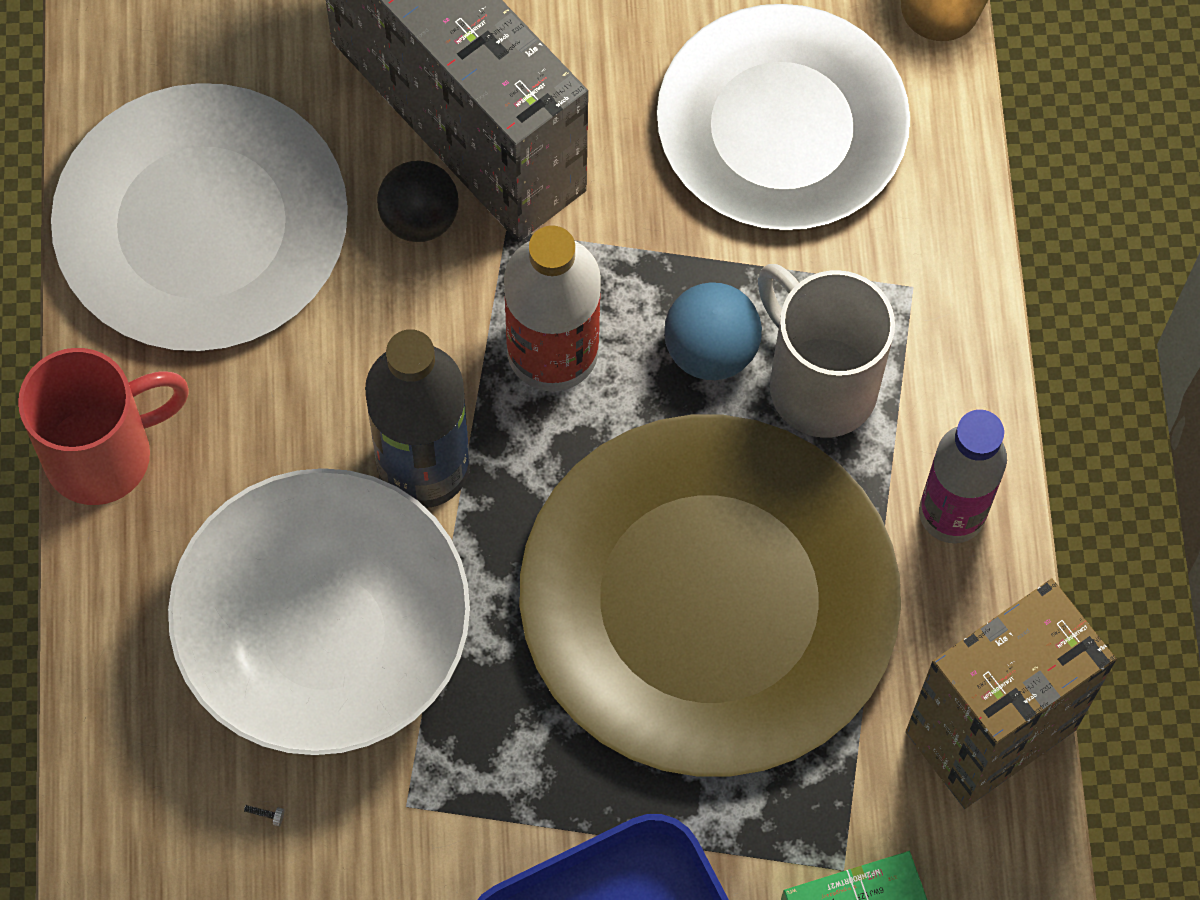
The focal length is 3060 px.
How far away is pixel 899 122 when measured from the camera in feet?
7.112

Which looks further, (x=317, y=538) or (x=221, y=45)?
(x=221, y=45)

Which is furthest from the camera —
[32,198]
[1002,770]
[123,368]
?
[32,198]

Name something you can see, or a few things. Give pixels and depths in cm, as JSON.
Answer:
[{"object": "box", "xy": [1008, 693], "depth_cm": 186.8}, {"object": "plate", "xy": [783, 116], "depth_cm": 218.4}]

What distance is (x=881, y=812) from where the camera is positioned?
2004 millimetres

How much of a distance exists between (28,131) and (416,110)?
105.6 cm

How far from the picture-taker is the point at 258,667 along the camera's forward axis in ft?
6.658

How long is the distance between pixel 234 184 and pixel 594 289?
0.309m

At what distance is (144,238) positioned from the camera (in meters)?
2.143

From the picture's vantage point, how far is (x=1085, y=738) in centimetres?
287.6

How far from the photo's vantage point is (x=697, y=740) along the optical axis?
200.7 centimetres

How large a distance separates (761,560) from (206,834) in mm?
411

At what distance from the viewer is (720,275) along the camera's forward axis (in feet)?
7.026

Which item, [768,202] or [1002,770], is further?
[768,202]

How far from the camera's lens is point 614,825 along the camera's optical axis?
1998 mm

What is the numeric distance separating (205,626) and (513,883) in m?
0.271

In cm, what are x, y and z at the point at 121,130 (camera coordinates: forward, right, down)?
(216.3, -33.8, -22.6)

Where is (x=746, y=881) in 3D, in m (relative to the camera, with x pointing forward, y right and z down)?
(1.987, 0.095, 0.280)
